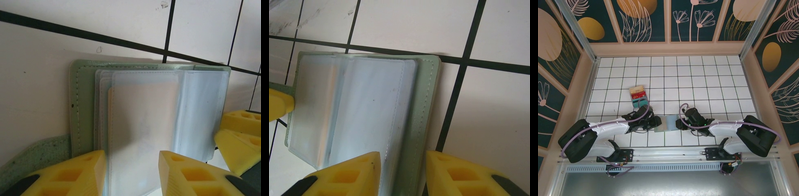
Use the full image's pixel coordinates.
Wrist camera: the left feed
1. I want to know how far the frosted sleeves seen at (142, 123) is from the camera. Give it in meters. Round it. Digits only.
0.11
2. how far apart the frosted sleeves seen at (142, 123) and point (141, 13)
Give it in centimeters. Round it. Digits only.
7
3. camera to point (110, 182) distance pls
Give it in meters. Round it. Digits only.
0.10
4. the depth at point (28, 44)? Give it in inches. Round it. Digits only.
3
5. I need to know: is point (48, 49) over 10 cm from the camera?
No
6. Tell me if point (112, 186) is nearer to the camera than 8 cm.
No
